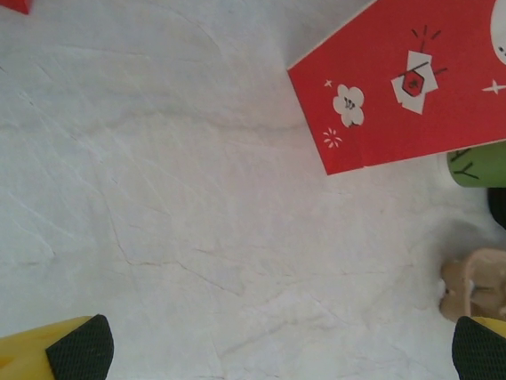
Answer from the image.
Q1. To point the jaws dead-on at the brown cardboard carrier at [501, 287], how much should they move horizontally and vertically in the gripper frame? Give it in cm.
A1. The sideways and vertical offset from the gripper's axis to the brown cardboard carrier at [501, 287] is 27.2 cm right and 20.5 cm down.

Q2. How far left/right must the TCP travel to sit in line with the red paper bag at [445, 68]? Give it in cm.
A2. 9.8 cm right to line up with the red paper bag at [445, 68].

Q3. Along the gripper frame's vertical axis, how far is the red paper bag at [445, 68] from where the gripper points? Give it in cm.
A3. The TCP, moving up or down in gripper coordinates to center on the red paper bag at [445, 68], needs to go 5.4 cm up.

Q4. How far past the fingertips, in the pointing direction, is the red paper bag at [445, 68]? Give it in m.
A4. Looks like 0.152 m.

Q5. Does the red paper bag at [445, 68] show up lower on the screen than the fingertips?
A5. No.

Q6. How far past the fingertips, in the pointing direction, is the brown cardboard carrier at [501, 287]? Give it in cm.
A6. That'd be 26.6 cm.

